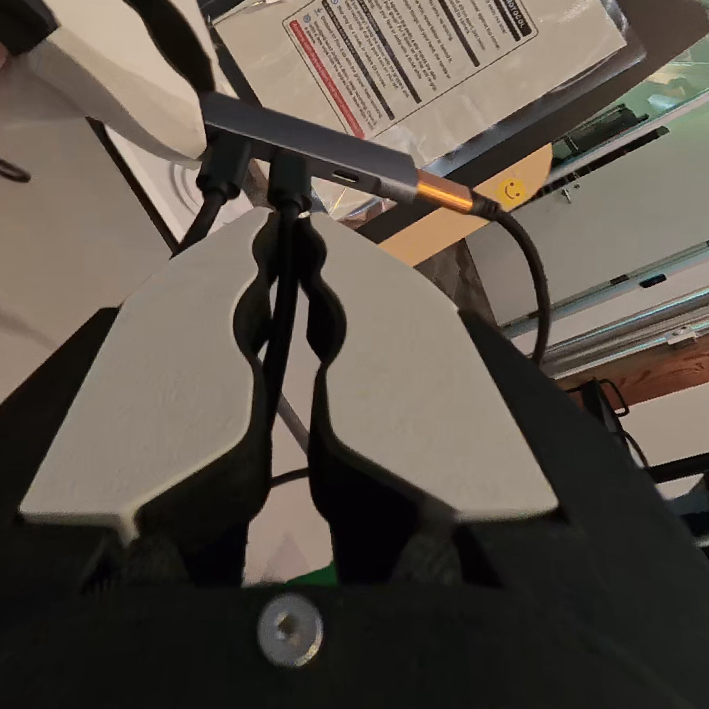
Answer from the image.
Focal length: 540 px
(1) How far is the hub at (309, 145) from me, looking through this camera in m? Round it. Answer in JSON.
Solution: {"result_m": 0.16}
(2) How far is the plug at (287, 180) from me, looking through this camera in m? Round it. Answer in JSON.
Solution: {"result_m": 0.14}
(3) How far is the surface at (480, 247) from me, looking through this camera in m? Round it. Answer in JSON.
Solution: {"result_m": 4.79}
